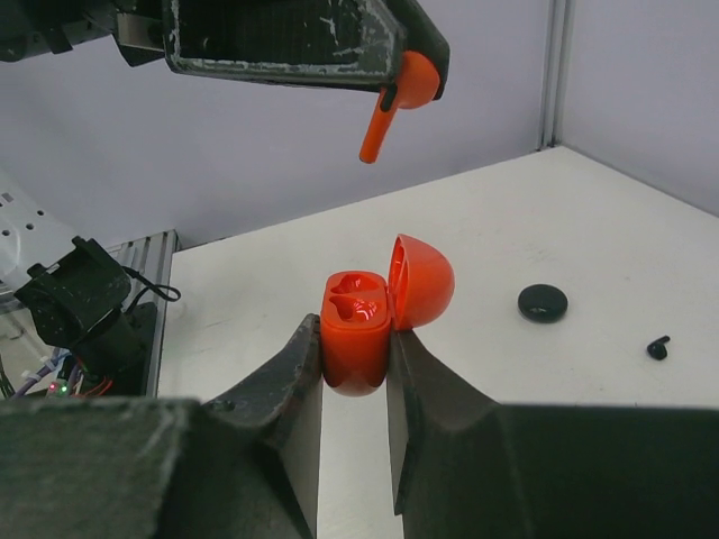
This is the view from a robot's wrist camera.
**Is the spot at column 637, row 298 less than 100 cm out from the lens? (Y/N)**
Y

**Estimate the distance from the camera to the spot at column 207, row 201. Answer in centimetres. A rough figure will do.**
74 cm

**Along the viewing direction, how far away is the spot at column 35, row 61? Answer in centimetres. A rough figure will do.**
57 cm

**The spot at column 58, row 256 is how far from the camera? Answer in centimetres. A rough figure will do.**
40 cm

